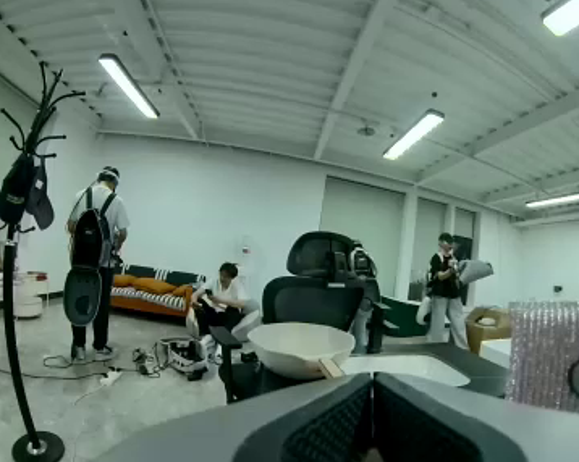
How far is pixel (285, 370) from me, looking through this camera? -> Maybe 0.55 metres.
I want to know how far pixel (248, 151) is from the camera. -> Looks like 4.13 metres.
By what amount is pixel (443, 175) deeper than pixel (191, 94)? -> Something like 0.66 metres.
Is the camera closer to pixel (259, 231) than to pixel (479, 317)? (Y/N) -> N.
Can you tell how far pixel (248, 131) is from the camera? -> About 3.88 metres.
